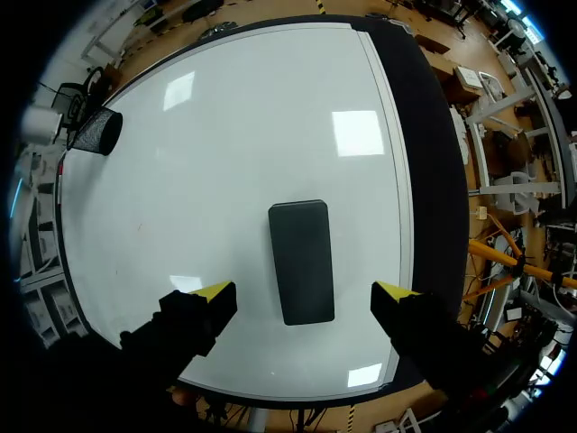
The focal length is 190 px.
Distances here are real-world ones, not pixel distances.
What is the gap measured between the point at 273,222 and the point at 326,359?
197 millimetres

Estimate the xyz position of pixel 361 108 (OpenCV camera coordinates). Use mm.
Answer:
(66, -117, 174)

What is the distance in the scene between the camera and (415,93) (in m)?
0.170

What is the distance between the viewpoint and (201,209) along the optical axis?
0.619 ft

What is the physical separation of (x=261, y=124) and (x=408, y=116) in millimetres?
169

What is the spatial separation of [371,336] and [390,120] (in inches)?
10.09

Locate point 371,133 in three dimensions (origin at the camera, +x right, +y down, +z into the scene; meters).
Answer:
(0.076, -0.087, 0.176)

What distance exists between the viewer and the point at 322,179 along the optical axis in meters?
0.181

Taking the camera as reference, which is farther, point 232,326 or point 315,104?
point 232,326

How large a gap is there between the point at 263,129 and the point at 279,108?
0.029 meters

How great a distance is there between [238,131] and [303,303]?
0.598ft

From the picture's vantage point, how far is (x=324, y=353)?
0.195 meters

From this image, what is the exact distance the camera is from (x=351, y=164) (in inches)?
7.05

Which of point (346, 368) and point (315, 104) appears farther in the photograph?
point (346, 368)

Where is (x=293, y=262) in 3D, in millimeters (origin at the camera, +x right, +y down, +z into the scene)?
(-5, 36, 149)

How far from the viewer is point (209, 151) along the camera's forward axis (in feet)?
0.605

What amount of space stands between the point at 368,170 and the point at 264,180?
0.104 m

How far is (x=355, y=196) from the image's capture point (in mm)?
181

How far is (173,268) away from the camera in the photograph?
0.196 meters

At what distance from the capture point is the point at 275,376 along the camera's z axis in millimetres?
202
